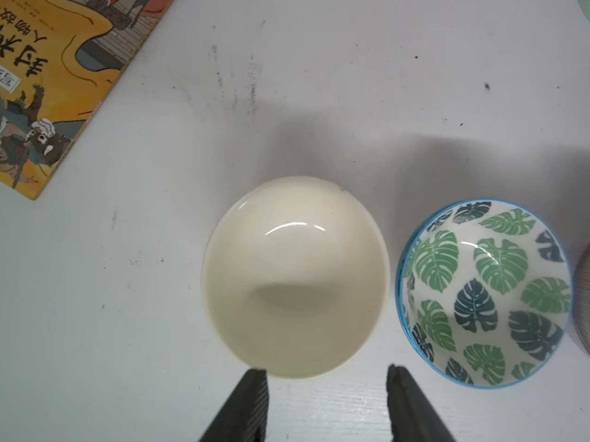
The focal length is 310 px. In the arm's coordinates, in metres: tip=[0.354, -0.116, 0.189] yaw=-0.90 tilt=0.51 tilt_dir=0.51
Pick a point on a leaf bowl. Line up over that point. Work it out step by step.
Leaf bowl: pixel (485, 294)
Going straight down, the gripper lands at: (310, 273)
Offset right in the image ≈ 0.142 m
Offset up in the image ≈ -0.013 m
Image right, in the arm's axes = (cos(yaw), sin(yaw)) = (cos(-0.90), sin(-0.90)) = (0.622, -0.783)
Image up, in the arm's axes = (-sin(yaw), cos(yaw)) = (0.783, 0.622)
Move = offset right * image right + offset up * image up = 0.142 * (0.622, -0.783) + (-0.013) * (0.783, 0.622) = (0.078, -0.119) m
Goal = tip + move = (0.354, -0.116) + (0.078, -0.119) = (0.432, -0.235) m
Distance to move = sqrt(0.078^2 + (-0.119)^2) = 0.142 m
Lined up before the move (within 0.02 m)? 0.142 >= 0.02, so no
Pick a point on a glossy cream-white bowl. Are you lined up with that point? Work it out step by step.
Glossy cream-white bowl: pixel (295, 258)
Going straight down, the gripper lands at: (310, 273)
Offset right in the image ≈ -0.013 m
Offset up in the image ≈ 0.017 m
Image right, in the arm's axes = (cos(yaw), sin(yaw)) = (cos(-0.90), sin(-0.90)) = (0.622, -0.783)
Image up, in the arm's axes = (-sin(yaw), cos(yaw)) = (0.783, 0.622)
Move = offset right * image right + offset up * image up = -0.013 * (0.622, -0.783) + 0.017 * (0.783, 0.622) = (0.005, 0.021) m
Goal = tip + move = (0.354, -0.116) + (0.005, 0.021) = (0.359, -0.095) m
Distance to move = sqrt(0.005^2 + 0.021^2) = 0.022 m
Lined up (within 0.02 m)? 0.022 >= 0.02, so no
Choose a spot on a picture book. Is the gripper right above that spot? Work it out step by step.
Picture book: pixel (24, 15)
Going straight down, the gripper lands at: (310, 273)
Offset right in the image ≈ -0.237 m
Offset up in the image ≈ 0.202 m
Image right, in the arm's axes = (cos(yaw), sin(yaw)) = (cos(-0.90), sin(-0.90)) = (0.622, -0.783)
Image up, in the arm's axes = (-sin(yaw), cos(yaw)) = (0.783, 0.622)
Move = offset right * image right + offset up * image up = -0.237 * (0.622, -0.783) + 0.202 * (0.783, 0.622) = (0.011, 0.311) m
Goal = tip + move = (0.354, -0.116) + (0.011, 0.311) = (0.365, 0.195) m
Distance to move = sqrt(0.011^2 + 0.311^2) = 0.311 m
Lined up (within 0.02 m)? 0.311 >= 0.02, so no
